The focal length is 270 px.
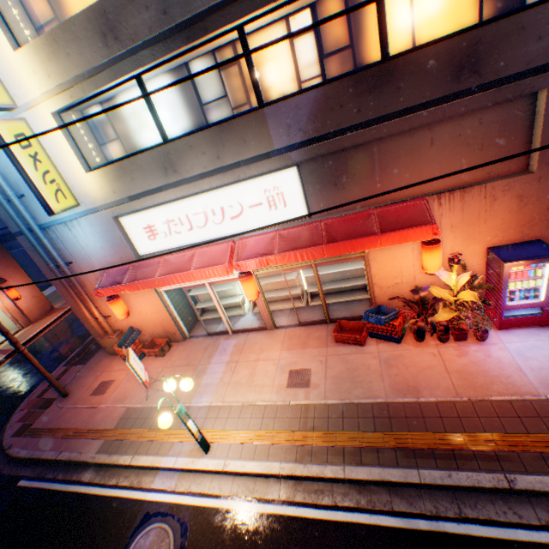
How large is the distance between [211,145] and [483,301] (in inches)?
308

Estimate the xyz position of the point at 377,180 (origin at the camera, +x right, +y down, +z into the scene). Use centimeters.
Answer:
(263, -241, 705)

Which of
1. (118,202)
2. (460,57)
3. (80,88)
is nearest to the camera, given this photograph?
(460,57)

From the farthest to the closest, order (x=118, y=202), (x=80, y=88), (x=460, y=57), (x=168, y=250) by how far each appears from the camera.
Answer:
1. (x=168, y=250)
2. (x=118, y=202)
3. (x=80, y=88)
4. (x=460, y=57)

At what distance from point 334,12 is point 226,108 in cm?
330

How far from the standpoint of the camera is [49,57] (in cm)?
675

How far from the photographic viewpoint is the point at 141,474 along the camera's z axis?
6.99 m

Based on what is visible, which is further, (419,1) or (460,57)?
(419,1)

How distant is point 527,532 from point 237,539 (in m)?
4.91

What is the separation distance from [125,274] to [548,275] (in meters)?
11.7

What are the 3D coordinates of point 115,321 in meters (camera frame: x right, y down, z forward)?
(-6.60, 1.94, 11.39)

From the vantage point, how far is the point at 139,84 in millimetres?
6855

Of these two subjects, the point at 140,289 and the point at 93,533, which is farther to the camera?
the point at 140,289

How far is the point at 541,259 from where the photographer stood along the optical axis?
6172 mm

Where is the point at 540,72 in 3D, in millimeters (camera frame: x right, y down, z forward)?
(5124, -3887, 5281)

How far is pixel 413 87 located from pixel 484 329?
588 cm

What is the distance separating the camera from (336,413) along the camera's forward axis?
6.67 m

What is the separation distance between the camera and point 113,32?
6.23 meters

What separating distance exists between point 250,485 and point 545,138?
974cm

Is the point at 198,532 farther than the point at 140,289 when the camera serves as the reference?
No

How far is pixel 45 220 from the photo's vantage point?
9375 mm

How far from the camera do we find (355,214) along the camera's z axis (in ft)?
23.4

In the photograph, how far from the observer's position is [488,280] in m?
7.30
